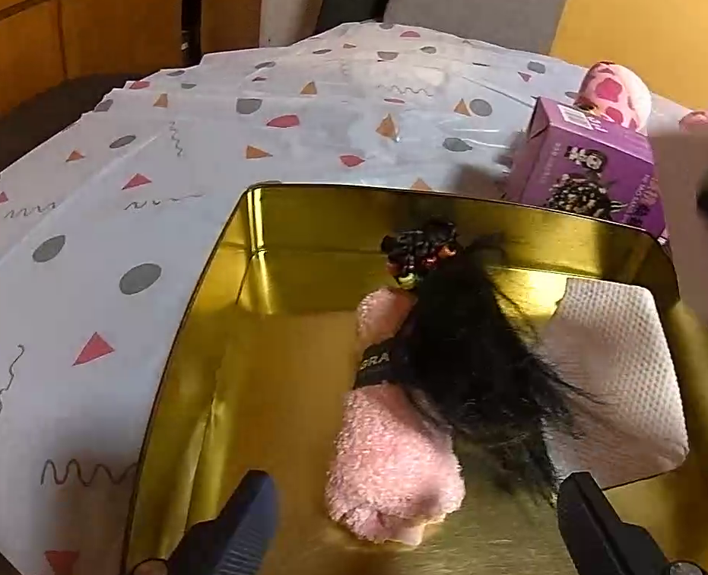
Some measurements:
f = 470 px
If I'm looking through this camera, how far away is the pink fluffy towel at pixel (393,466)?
Roughly 6.2 in from the viewpoint.

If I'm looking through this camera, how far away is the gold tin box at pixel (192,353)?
Roughly 8.0 in from the viewpoint.

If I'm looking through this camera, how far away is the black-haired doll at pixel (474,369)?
Roughly 6.6 in from the viewpoint.

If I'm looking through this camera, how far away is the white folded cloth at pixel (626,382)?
Roughly 9.1 in from the viewpoint.

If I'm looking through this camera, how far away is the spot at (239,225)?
Roughly 10.5 in from the viewpoint.

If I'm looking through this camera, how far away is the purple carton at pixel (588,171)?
Roughly 11.0 in from the viewpoint.

